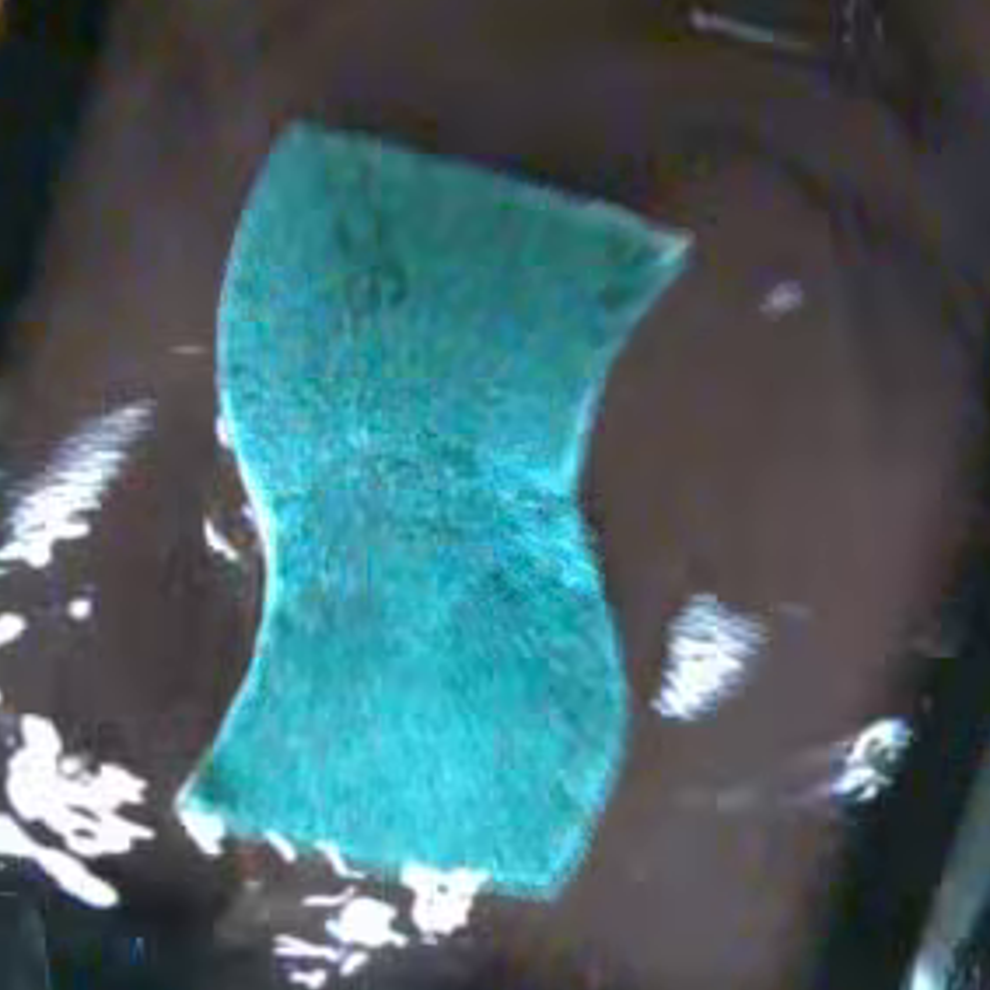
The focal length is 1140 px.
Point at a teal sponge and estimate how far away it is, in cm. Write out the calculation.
Location: (428, 508)
Edge pixels: (377, 868), (467, 167)
Span in the image = √((467 − 377)² + (868 − 167)²) = 707 px
Actual span ≈ 13.2 cm
Distance = focal length × actual span ÷ span in the image = 1140 × 13.2 ÷ 707 = 21.3 cm
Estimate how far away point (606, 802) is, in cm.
22.1
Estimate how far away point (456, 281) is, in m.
0.20
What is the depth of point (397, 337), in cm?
20.5
